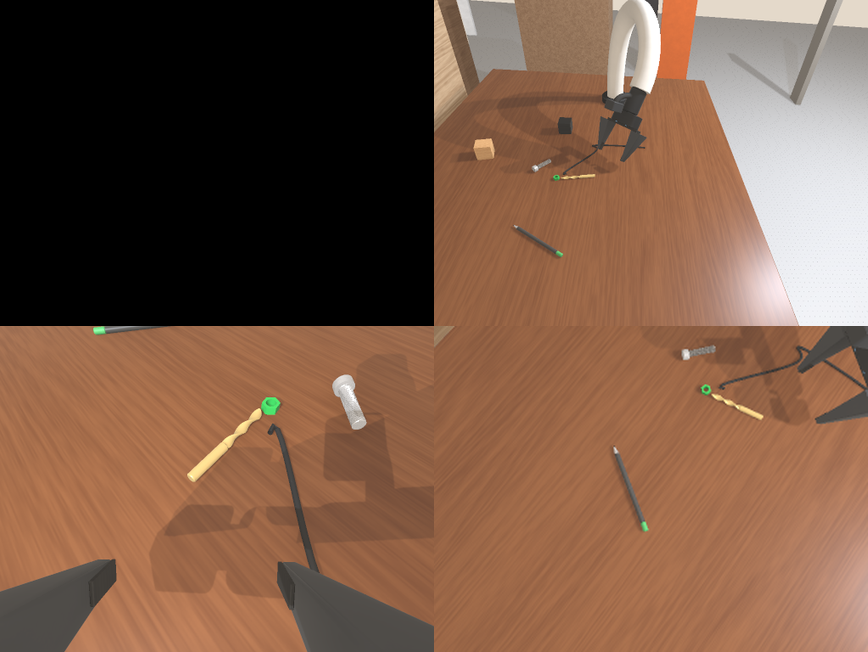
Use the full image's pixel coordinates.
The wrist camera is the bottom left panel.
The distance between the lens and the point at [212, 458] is 16.6cm.
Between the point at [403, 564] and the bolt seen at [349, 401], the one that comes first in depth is the point at [403, 564].
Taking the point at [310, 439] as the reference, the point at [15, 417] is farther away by 2.9cm.
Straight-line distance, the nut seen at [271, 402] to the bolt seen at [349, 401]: 5.8cm.
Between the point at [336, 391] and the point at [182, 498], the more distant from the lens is the point at [336, 391].
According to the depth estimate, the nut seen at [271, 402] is 19.7cm from the camera.
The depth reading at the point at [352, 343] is 24.0cm.
